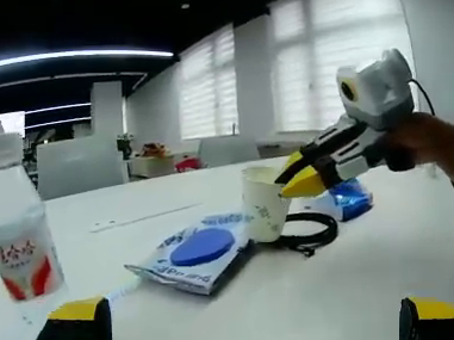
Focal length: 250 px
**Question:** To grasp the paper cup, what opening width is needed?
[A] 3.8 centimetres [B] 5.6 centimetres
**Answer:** B

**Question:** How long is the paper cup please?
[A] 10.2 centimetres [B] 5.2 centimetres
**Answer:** A

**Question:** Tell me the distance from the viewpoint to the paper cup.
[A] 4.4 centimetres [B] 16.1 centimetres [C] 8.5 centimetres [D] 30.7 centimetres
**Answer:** D

